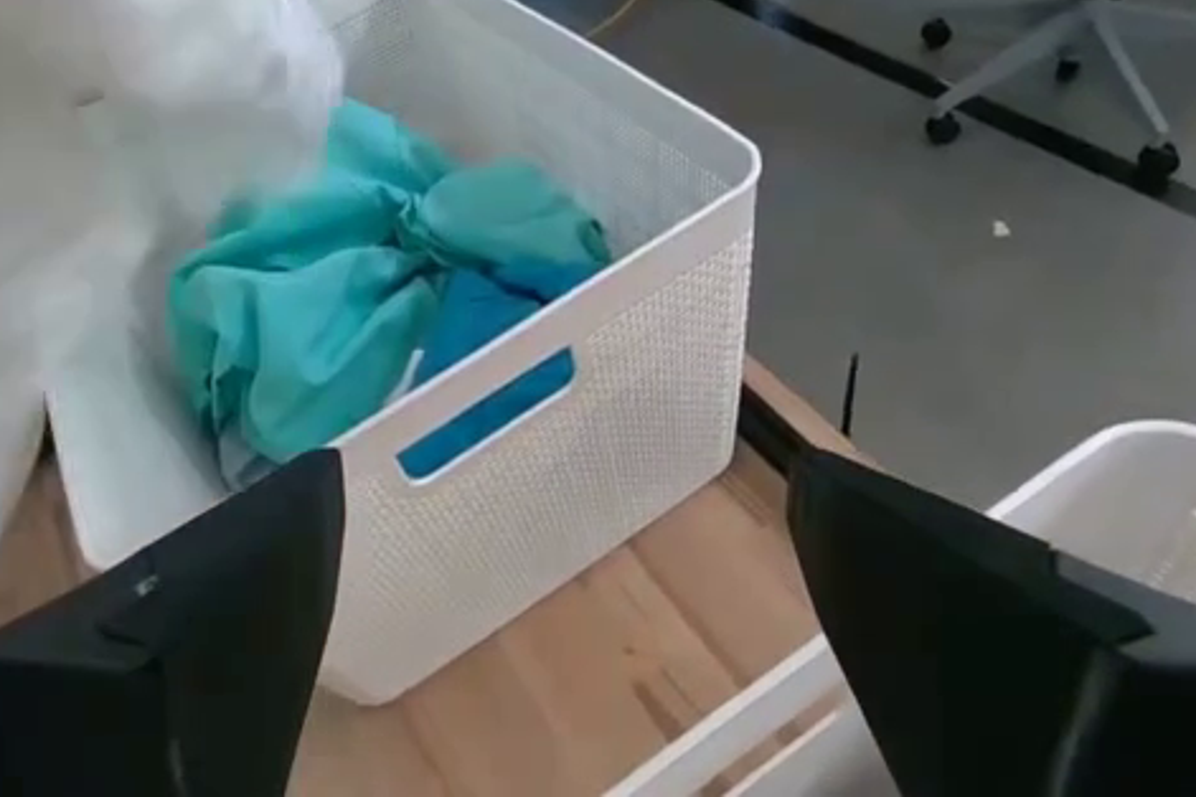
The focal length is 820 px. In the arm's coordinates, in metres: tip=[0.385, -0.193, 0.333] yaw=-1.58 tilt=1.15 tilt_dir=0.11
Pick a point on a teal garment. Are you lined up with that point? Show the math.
Teal garment: pixel (354, 288)
Where the gripper would land if lowered vertically: (666, 767)
Offset right in the image ≈ -0.140 m
Offset up in the image ≈ 0.277 m
Image right, in the arm's axes = (cos(yaw), sin(yaw)) = (cos(-1.58), sin(-1.58)) = (-0.009, -1.000)
Image up, in the arm's axes = (-sin(yaw), cos(yaw)) = (1.000, -0.009)
Move = offset right · image right + offset up · image up = -0.140 · (-0.009, -1.000) + 0.277 · (1.000, -0.009) = (0.278, 0.138) m
New position = tip + move = (0.385, -0.193) + (0.278, 0.138) = (0.663, -0.055) m
Distance to move = √(0.278² + 0.138²) = 0.310 m
Lined up (within 0.02 m)? 0.310 ≥ 0.02, so no
